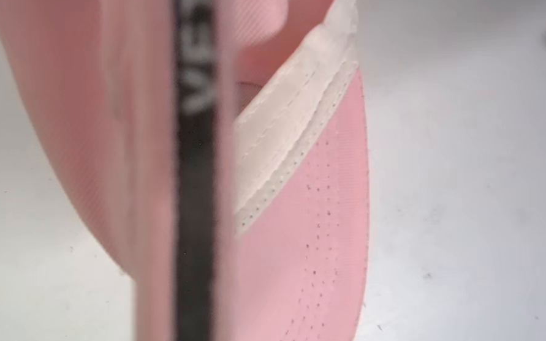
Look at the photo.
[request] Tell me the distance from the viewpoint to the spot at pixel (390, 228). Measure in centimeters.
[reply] I'd say 35.9 centimeters.
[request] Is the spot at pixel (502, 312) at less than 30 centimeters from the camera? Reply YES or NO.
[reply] NO
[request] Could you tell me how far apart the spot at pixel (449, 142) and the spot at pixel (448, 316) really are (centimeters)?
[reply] Just about 12.4 centimeters.
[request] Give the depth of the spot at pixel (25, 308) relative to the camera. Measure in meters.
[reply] 0.291 meters.
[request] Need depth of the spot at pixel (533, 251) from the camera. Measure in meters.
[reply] Looks like 0.381 meters.
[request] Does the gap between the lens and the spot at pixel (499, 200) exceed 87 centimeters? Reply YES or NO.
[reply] NO
